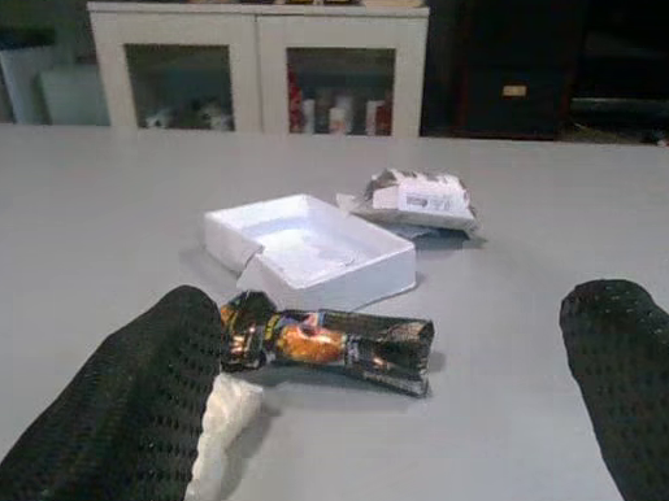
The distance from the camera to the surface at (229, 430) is 0.222 m.
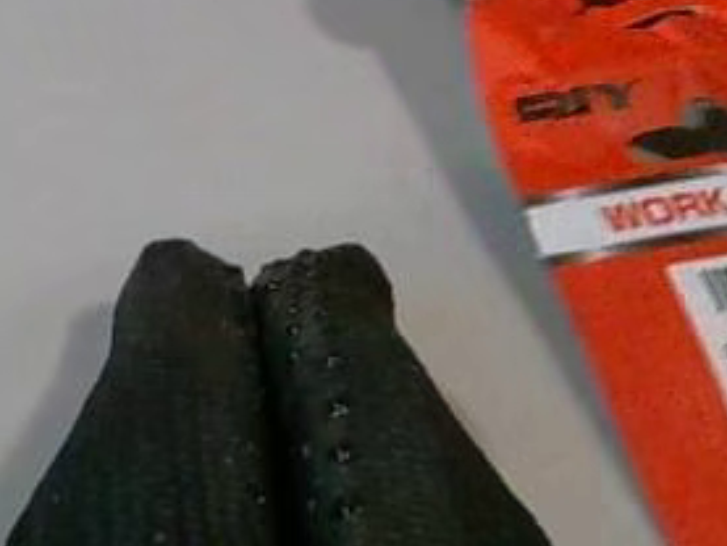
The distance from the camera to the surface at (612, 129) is 0.129 m.
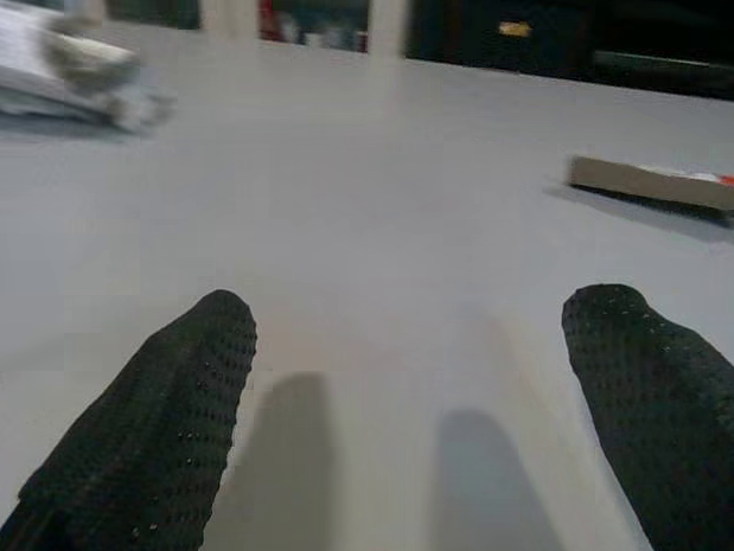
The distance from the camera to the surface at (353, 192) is 0.232 m.
